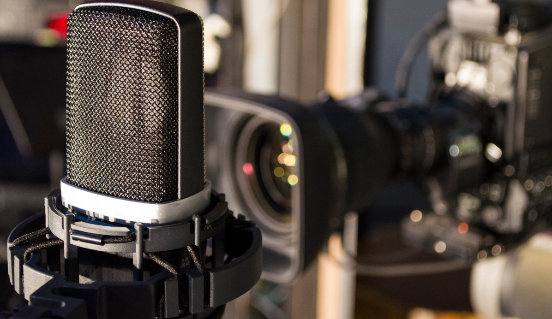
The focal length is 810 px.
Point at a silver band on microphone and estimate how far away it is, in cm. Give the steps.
Pixel: (134, 207)
Edge pixels: (62, 203), (205, 209)
Span in pixels = sqrt((205 - 62)**2 + (209 - 203)**2) = 143 px
Real span ~ 5.2 cm
Depth = focal length * real span / span in pixels = 810 * 5.2 / 143 = 29.5 cm
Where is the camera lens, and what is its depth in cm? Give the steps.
Pixel: (267, 171)
Edge pixels: (261, 118), (276, 231)
Span in pixels = sqrt((276 - 261)**2 + (231 - 118)**2) = 114 px
Real span ~ 9.6 cm
Depth = focal length * real span / span in pixels = 810 * 9.6 / 114 = 68.2 cm
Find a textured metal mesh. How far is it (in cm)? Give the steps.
Pixel: (123, 103)
Edge pixels: (115, 6), (129, 197)
Span in pixels = sqrt((129 - 115)**2 + (197 - 6)**2) = 192 px
Real span ~ 6.9 cm
Depth = focal length * real span / span in pixels = 810 * 6.9 / 192 = 29.1 cm
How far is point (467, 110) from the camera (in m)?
0.682
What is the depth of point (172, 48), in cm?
28.3
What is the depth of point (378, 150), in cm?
62.0
